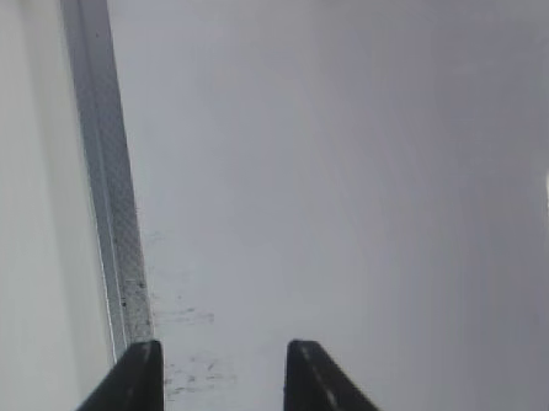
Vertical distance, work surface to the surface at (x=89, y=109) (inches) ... 0.0
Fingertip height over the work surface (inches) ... 5.3
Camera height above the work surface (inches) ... 9.8
